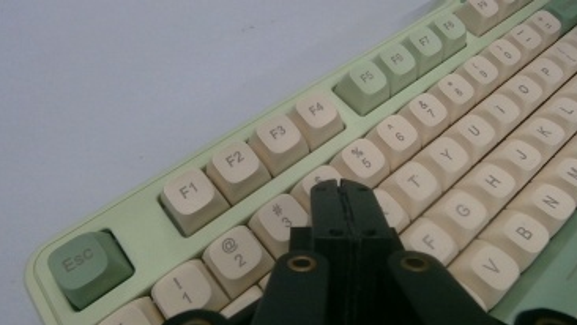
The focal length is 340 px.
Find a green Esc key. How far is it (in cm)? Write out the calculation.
Position in the image: (90, 267)
Edge pixels: (72, 240), (106, 292)
Size in the image = √((106 - 72)² + (292 - 240)²) = 62 px
Physical size ≈ 1.9 cm
Distance from the camera = focal length × physical size / size in the image = 340 × 1.9 / 62 = 10.4 cm
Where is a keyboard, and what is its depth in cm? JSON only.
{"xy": [475, 119], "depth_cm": 14.3}
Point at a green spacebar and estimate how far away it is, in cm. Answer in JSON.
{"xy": [557, 284], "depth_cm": 11.0}
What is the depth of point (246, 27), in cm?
22.1
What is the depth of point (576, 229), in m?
0.122
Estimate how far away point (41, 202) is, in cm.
15.5
